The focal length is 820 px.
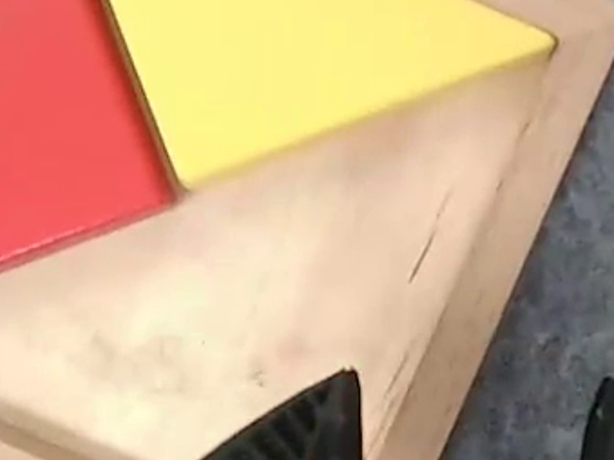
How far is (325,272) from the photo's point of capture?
0.156m

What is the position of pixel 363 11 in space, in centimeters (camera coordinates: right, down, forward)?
(1.0, -3.9, 14.8)

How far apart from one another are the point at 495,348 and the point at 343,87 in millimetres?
57

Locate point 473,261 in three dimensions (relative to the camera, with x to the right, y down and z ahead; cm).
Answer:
(3.1, 0.6, 15.0)

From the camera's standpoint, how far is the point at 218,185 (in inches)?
6.31

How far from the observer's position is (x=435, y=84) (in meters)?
0.147

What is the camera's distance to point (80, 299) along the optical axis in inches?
6.37

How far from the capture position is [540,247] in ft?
0.506

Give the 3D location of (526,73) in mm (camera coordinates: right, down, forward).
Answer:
(41, -29, 151)

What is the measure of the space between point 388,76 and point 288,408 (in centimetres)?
6.4

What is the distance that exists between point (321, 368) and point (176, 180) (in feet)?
0.148

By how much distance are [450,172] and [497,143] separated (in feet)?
0.034

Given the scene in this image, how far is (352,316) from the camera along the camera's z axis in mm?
154

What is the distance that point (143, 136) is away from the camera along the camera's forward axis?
0.154 meters

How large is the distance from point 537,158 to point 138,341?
0.082m

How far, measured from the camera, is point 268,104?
5.90 inches

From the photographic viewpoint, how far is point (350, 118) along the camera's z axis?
148 millimetres
